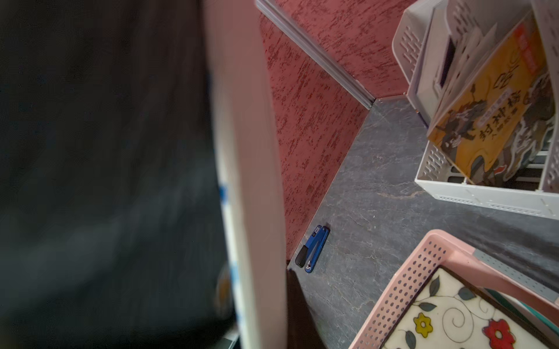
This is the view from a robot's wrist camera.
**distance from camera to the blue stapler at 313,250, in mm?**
674 millimeters

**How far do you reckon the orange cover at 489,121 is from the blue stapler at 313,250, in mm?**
537 millimeters

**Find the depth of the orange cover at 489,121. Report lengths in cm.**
29.0 centimeters

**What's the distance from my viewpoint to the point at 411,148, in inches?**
21.7 inches

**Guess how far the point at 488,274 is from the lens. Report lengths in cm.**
32.6 centimeters

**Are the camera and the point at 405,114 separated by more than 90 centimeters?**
No

